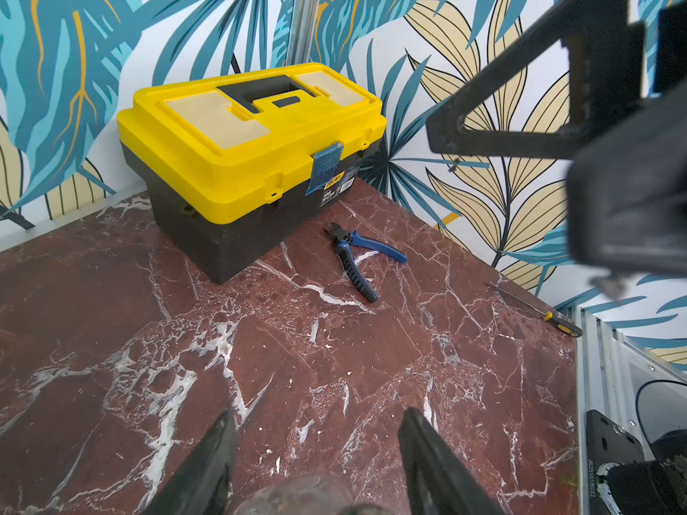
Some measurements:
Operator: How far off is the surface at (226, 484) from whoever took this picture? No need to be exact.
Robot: 81 millimeters
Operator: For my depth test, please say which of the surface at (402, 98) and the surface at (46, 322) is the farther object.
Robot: the surface at (402, 98)
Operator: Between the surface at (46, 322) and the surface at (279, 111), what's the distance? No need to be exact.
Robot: 345 millimeters
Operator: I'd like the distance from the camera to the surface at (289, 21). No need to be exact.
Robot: 573 millimeters
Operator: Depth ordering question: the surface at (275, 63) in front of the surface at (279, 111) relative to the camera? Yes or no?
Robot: no
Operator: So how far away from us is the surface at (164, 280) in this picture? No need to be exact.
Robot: 358 millimeters
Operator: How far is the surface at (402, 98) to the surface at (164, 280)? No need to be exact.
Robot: 521 millimeters
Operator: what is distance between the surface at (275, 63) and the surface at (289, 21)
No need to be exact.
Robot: 74 millimeters
